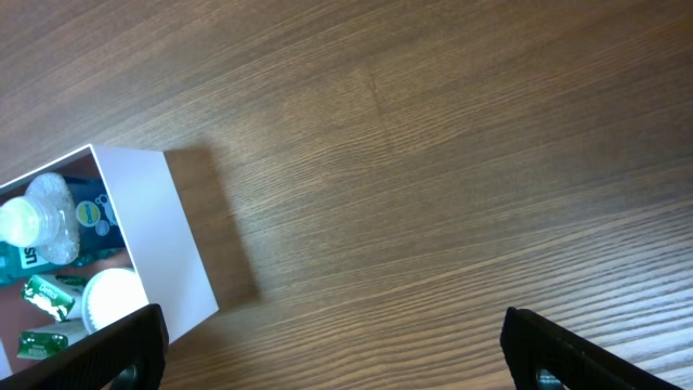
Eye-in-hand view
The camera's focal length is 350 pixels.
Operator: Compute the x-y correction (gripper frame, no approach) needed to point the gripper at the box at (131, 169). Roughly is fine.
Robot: It's 0.21 meters to the left and 0.05 meters down.
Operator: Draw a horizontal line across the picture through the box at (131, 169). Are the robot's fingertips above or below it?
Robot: The robot's fingertips appear below the box at (131, 169) in the picture.
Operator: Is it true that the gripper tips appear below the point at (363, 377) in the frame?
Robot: No.
